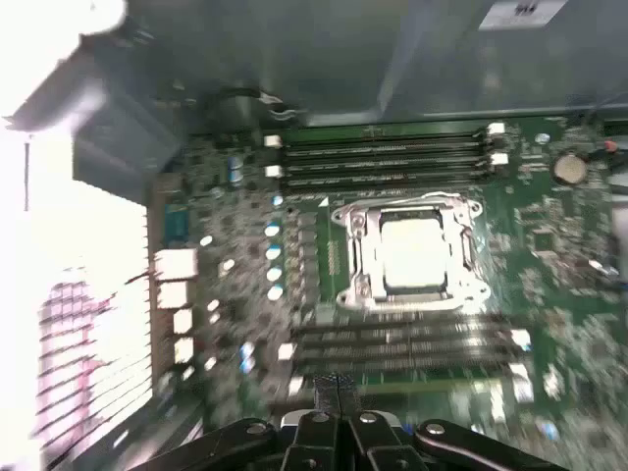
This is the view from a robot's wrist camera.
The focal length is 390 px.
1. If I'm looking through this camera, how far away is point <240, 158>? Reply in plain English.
That's 263 mm.
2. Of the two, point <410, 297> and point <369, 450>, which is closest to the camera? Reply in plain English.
That's point <369, 450>.
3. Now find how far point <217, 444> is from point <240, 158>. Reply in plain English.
Around 198 mm.
